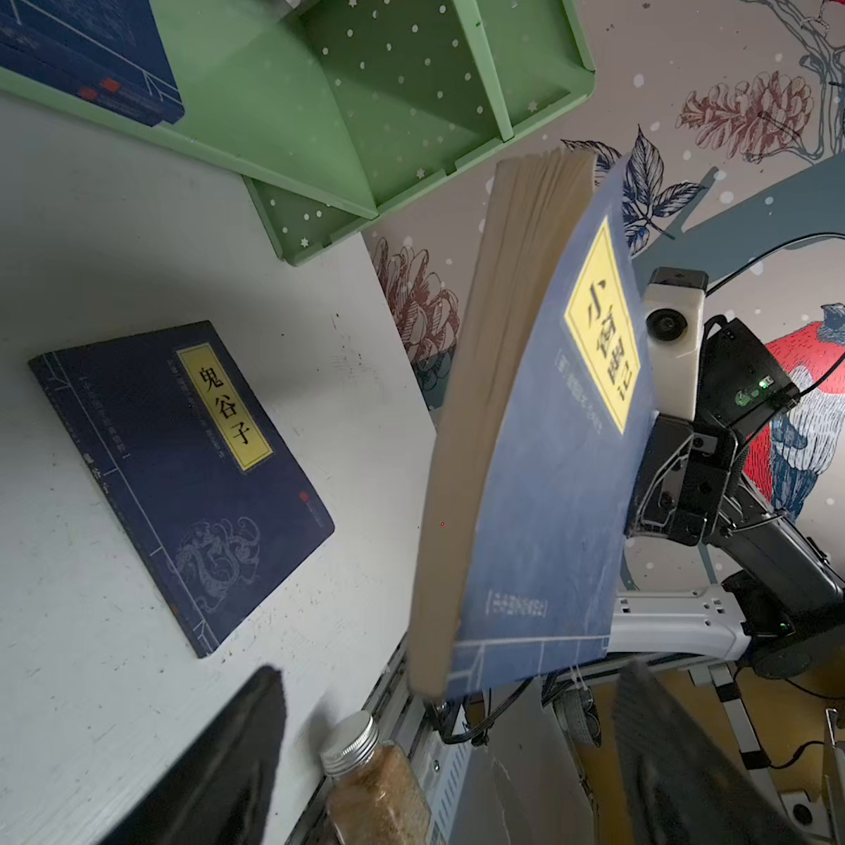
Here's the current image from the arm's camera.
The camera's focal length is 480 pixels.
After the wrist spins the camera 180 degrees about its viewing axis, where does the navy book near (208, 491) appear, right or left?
Right
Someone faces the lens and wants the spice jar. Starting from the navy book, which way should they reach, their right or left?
Left
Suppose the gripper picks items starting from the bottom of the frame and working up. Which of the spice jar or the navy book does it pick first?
The spice jar
